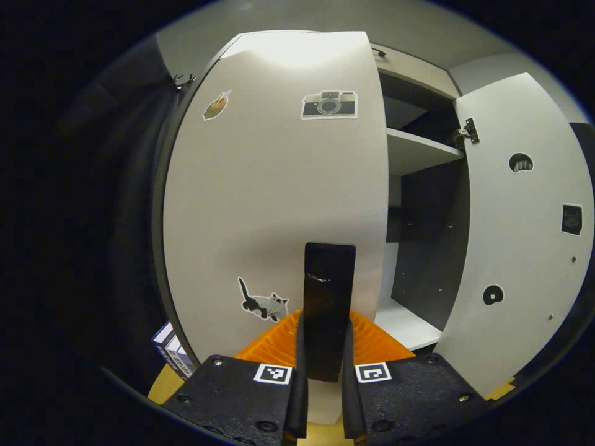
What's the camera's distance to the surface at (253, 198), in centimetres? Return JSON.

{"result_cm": 17.4}

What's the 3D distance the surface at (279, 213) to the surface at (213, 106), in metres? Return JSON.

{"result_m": 0.193}

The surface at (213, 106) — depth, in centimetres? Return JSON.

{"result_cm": 20.0}

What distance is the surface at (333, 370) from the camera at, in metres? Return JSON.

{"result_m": 0.108}

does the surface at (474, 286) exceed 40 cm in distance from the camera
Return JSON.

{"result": false}

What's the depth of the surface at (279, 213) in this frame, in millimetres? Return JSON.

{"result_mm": 164}

